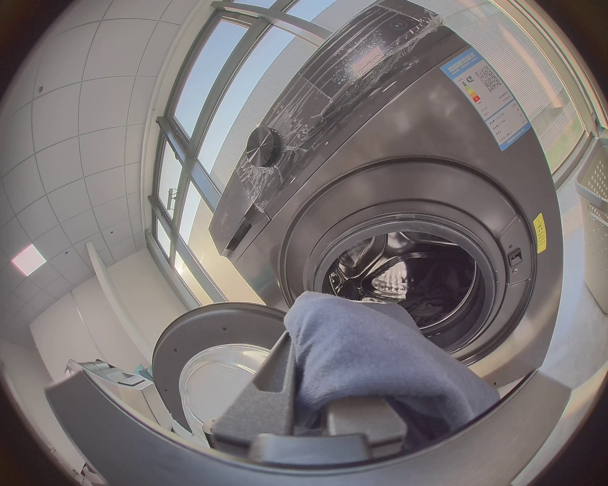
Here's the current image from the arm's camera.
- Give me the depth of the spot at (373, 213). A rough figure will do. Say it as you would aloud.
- twenty centimetres
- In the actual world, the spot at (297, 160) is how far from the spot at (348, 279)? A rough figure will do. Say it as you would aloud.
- fifty-two centimetres
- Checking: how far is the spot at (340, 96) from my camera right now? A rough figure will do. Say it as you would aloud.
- fourteen centimetres
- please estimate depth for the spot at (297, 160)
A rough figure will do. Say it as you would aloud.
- twenty centimetres
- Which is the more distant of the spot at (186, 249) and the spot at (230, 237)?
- the spot at (186, 249)
